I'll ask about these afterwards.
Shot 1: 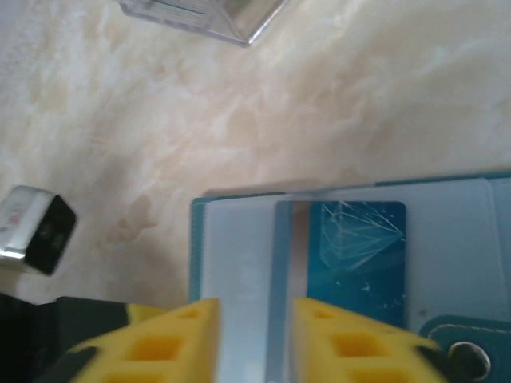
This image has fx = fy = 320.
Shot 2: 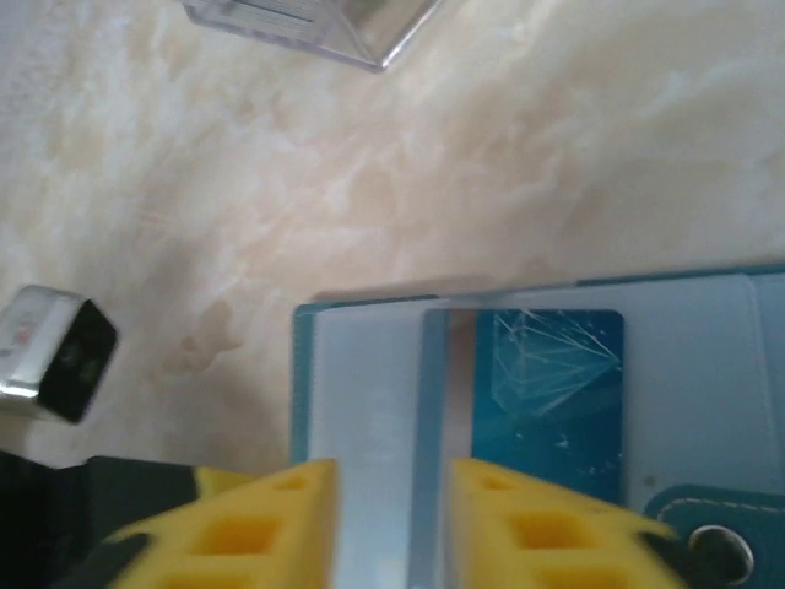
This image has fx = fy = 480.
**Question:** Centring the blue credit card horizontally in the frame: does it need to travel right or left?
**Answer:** left

